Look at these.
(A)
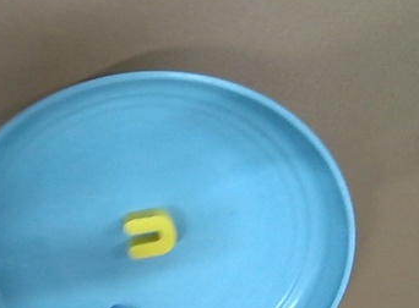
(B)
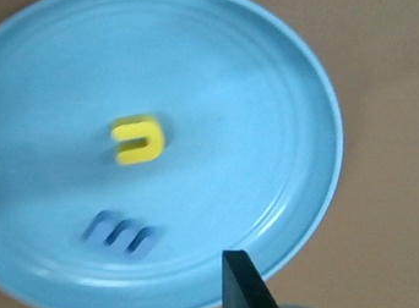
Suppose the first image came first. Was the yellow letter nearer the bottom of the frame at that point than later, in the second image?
yes
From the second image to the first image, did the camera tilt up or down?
up
